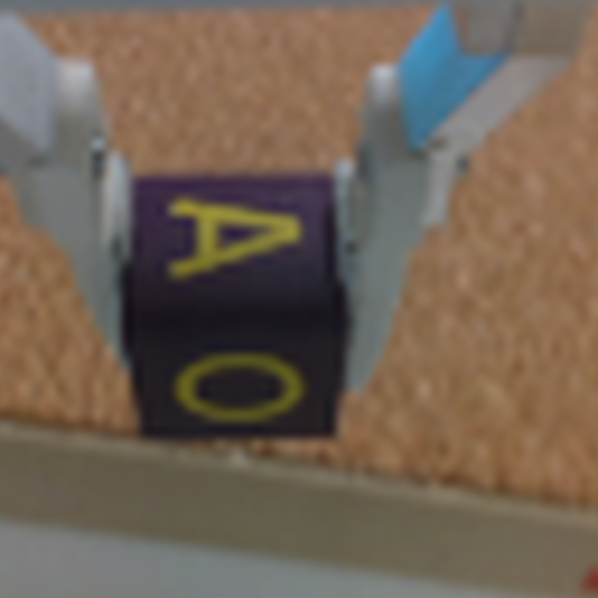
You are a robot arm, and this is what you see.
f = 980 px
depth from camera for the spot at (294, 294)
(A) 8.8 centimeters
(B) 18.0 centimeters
(B)
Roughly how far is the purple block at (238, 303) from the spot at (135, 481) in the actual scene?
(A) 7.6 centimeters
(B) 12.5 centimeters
(A)
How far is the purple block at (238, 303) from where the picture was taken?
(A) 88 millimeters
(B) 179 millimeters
(B)
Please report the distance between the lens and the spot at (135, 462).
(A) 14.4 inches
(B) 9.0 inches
(B)
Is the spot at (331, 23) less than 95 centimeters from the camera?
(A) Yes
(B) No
(A)
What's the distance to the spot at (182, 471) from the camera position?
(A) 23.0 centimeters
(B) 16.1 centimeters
(A)
